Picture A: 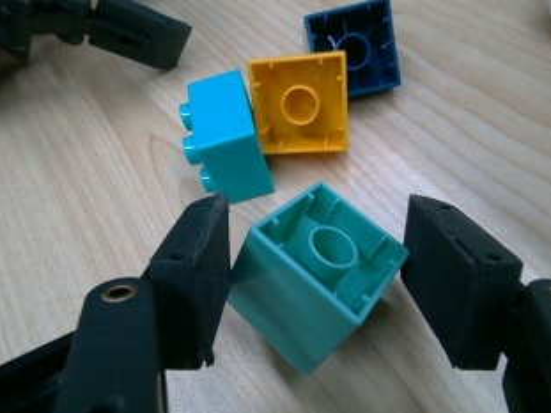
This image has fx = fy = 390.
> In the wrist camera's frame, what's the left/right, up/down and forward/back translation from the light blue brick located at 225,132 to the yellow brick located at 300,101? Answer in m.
right 0.023 meters, up 0.014 meters, forward 0.016 meters
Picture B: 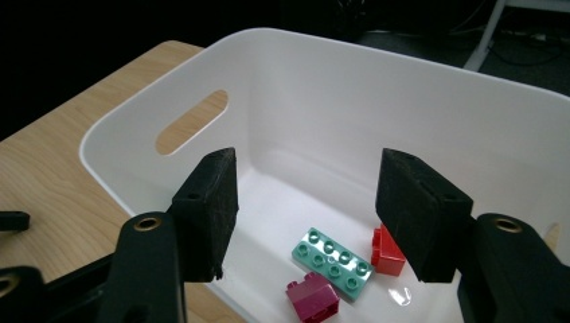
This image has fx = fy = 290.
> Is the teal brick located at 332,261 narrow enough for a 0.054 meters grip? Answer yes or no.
yes
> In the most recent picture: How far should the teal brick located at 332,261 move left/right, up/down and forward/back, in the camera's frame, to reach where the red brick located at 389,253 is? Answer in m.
right 0.041 meters, up 0.013 meters, back 0.019 meters
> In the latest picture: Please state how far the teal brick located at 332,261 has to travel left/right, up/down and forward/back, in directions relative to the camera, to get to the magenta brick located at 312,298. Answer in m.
left 0.019 meters, down 0.020 meters, back 0.023 meters
